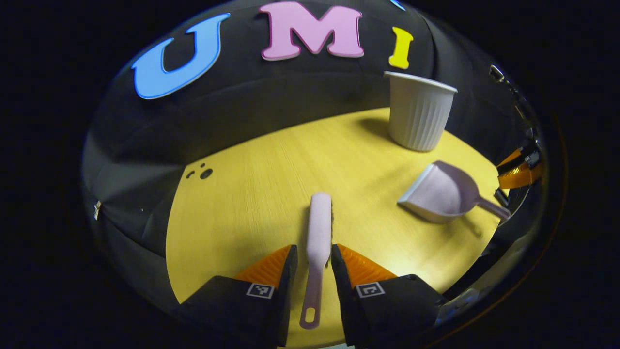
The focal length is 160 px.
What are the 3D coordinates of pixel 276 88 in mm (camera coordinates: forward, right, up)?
(310, -80, 241)

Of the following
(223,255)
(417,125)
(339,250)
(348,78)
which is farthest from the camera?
(348,78)

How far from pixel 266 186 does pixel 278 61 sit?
0.32 m

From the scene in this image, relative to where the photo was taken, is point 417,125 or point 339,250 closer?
point 339,250

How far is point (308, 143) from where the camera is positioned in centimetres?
36.9

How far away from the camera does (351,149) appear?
337 mm

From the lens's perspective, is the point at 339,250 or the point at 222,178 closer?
the point at 339,250

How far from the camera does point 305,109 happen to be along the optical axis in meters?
0.40

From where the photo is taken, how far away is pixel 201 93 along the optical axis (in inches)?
9.32

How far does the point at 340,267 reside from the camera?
0.297ft

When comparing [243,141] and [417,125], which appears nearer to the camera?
[417,125]

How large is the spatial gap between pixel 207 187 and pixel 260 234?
7.77 inches

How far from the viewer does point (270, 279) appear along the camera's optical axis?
0.247ft

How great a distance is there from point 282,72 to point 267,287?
40.9cm

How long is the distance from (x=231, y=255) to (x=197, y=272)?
0.09 m

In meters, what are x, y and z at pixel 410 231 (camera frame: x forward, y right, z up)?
(0.183, 0.152, -0.093)

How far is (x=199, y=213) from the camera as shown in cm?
25.0

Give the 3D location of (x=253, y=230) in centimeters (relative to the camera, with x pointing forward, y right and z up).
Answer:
(21.8, -8.8, -9.6)

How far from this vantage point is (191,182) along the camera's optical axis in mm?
319

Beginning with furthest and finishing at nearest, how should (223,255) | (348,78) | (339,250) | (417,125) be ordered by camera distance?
(348,78)
(417,125)
(223,255)
(339,250)

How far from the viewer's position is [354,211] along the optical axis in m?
0.23

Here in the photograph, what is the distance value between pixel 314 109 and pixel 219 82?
273mm

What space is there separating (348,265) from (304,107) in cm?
41.6
